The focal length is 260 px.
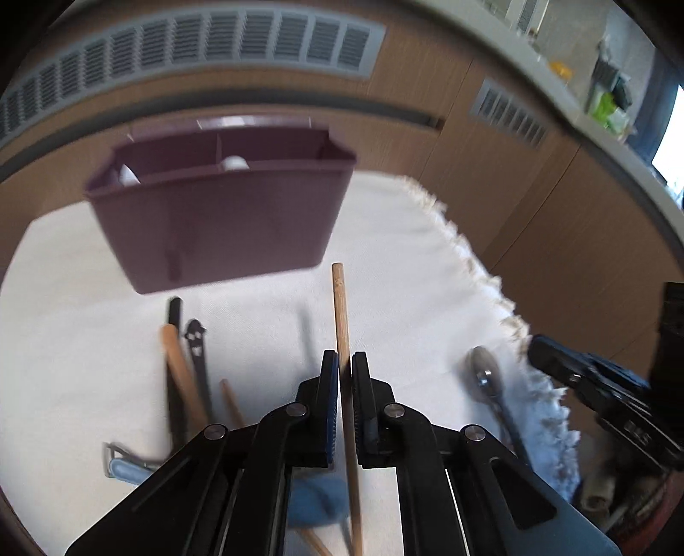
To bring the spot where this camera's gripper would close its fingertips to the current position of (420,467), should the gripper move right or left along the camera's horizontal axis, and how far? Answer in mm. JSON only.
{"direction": "right", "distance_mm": 19}

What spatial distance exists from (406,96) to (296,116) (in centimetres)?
15.4

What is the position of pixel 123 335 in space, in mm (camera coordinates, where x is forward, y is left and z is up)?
(146, 168, -36)

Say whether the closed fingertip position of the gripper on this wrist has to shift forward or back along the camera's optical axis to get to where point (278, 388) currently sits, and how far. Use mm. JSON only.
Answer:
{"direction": "forward", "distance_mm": 32}

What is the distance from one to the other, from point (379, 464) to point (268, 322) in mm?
143

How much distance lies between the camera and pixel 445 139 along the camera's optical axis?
1.191 feet

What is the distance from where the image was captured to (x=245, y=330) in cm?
18.1

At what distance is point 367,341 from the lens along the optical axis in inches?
7.91

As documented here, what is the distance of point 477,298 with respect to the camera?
0.26 metres

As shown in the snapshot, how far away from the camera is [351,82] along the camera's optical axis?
0.816ft

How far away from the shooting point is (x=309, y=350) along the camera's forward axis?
0.18 metres

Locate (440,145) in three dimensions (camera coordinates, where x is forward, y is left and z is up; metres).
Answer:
(0.372, -0.161, 0.239)

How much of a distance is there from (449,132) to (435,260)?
0.816 ft

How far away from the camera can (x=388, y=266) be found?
0.26 metres

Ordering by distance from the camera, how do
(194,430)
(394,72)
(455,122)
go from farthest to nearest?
1. (455,122)
2. (394,72)
3. (194,430)

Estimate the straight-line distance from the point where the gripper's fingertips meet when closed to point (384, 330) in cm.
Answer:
8.6

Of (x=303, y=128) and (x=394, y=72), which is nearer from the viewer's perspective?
(x=303, y=128)

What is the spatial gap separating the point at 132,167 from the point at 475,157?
52.4 cm

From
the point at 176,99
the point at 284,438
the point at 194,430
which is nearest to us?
the point at 284,438

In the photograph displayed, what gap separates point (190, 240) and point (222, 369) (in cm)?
9.0

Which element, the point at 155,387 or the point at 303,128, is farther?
the point at 303,128

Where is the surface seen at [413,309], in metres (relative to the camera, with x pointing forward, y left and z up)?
(0.230, -0.063, -0.018)

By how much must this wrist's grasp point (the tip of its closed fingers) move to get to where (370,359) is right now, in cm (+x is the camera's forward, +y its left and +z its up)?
(6.2, -2.0, -1.8)

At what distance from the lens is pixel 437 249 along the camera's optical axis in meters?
0.29

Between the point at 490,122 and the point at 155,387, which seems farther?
the point at 490,122

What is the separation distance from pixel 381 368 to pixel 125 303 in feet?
0.71

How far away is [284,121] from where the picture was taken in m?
0.18
